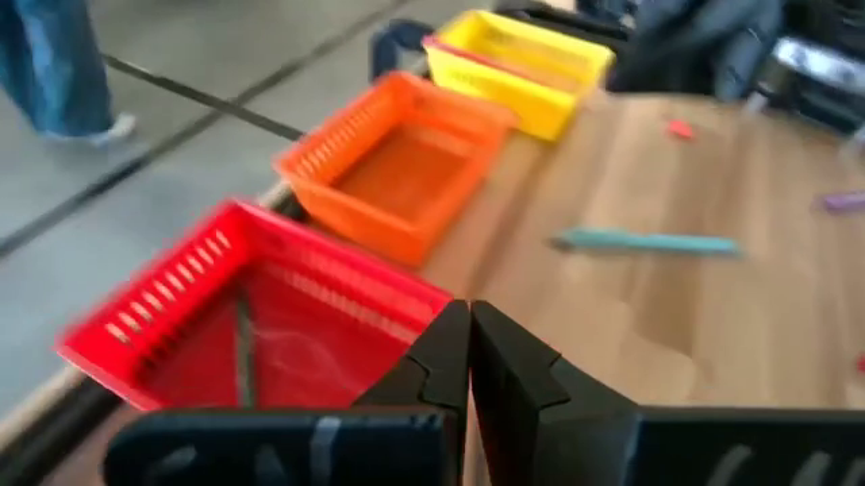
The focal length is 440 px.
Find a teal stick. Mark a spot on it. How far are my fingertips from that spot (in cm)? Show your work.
Where the fingertips would meet: pixel (476, 323), depth ≈ 11.0 cm
Teal stick: pixel (649, 243), depth ≈ 32.9 cm
Ahead = object depth - fingertip depth = 32.9 - 11.0 = 21.9 cm
Right of the fingertips ≈ 15.1 cm
Down from the fingertips ≈ -2.2 cm
Straight-line distance = √(ahead² + right² + down²) = √(21.9² + 15.1² + (-2.2)²) = 26.7 cm
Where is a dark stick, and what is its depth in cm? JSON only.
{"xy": [243, 354], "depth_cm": 24.3}
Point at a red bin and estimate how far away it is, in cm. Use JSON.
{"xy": [257, 324], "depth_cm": 25.8}
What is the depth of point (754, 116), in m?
0.461
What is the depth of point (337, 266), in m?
0.244
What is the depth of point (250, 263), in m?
0.273
